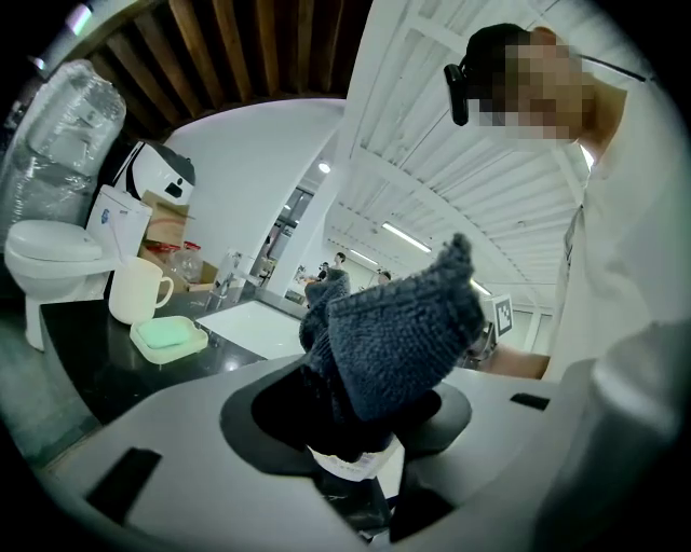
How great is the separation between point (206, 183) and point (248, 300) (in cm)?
122.5

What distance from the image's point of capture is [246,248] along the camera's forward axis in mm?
1151

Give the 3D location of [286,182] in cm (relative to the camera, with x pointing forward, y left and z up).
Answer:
(120.4, 48.9, 76.8)

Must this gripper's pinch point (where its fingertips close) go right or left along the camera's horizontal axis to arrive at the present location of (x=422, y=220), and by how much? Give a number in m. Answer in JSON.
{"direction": "right", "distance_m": 1.457}

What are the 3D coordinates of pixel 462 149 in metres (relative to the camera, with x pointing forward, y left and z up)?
(1.255, -1.245, 1.345)

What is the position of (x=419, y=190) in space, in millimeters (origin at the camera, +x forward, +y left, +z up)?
(2058, -1050, 1212)

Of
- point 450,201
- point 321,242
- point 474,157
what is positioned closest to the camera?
point 474,157

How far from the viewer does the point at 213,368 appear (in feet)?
0.643

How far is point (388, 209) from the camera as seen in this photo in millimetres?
3059

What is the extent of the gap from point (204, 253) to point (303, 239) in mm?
1208

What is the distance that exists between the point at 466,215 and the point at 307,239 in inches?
96.33

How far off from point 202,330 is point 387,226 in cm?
320.0

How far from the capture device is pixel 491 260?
2527 millimetres

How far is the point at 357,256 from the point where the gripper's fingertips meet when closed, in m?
4.497

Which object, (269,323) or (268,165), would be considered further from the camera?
(268,165)

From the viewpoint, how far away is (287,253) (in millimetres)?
2061

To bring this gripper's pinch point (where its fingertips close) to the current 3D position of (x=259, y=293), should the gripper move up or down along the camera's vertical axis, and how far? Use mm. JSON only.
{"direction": "down", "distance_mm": 48}

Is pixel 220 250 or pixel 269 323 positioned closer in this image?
pixel 269 323

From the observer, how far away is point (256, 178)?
3.732ft

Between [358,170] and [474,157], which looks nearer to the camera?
[474,157]

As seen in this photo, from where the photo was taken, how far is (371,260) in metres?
4.460

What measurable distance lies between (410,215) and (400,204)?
32.9 cm

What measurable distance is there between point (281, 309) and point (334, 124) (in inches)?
69.57

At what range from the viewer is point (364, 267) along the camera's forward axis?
4.646 meters

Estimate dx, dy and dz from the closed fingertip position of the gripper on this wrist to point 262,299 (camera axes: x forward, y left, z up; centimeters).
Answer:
(64.5, 41.9, -6.7)

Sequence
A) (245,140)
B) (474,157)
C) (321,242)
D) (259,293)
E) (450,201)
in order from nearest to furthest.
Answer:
1. (259,293)
2. (245,140)
3. (474,157)
4. (450,201)
5. (321,242)

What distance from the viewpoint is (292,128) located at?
1181 millimetres
